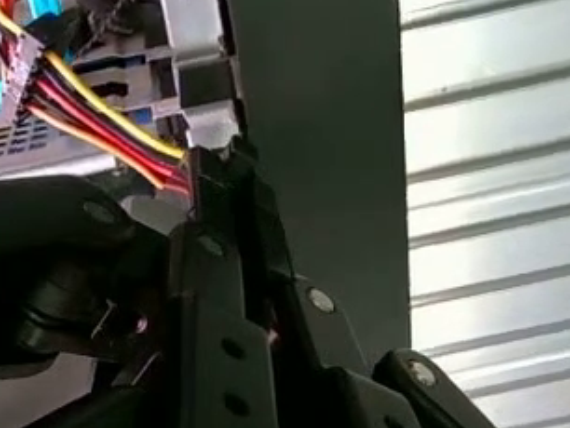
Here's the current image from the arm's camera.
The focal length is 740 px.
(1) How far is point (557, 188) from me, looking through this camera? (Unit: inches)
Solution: 16.3 in
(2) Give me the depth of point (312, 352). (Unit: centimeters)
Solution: 11.2 cm
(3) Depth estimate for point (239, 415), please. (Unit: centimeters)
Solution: 8.3 cm
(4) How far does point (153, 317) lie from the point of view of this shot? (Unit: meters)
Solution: 0.112 m
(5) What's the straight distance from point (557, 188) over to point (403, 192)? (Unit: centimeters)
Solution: 25.5 cm
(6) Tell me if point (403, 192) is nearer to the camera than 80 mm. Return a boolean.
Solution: false
